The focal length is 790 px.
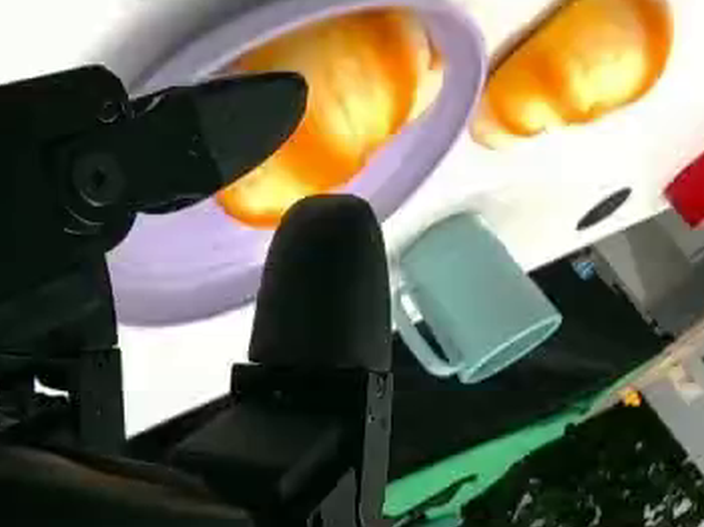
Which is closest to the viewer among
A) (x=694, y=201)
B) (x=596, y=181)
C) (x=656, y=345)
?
(x=596, y=181)

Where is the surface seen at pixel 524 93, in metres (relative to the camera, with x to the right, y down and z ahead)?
(0.082, -0.081, 0.396)

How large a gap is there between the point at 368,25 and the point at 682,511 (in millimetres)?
4279

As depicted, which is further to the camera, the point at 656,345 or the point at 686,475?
the point at 686,475

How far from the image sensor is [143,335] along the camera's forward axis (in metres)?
0.439

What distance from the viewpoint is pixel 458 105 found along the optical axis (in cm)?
36.7

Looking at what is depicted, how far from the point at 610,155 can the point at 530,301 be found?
166mm

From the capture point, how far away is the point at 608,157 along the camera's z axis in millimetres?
630

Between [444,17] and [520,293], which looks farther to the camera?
[520,293]

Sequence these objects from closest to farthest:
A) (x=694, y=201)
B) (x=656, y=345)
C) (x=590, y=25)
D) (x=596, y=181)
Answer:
(x=590, y=25)
(x=596, y=181)
(x=694, y=201)
(x=656, y=345)

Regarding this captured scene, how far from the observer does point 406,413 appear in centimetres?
98.5

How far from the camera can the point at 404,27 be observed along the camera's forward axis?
0.940 ft

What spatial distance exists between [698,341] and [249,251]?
2105 mm

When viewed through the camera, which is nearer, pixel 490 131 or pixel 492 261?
pixel 490 131

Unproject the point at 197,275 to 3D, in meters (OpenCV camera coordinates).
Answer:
(-0.076, 0.006, 0.384)

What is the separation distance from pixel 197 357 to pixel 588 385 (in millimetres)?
787

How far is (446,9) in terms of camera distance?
0.951 feet

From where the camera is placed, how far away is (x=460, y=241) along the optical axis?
54.0 cm

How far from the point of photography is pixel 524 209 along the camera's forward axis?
0.624m

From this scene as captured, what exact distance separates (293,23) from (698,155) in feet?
2.016

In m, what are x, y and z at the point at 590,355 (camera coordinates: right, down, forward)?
(0.346, 0.137, 1.180)

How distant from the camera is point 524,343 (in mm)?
566

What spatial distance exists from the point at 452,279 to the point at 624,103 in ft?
0.536
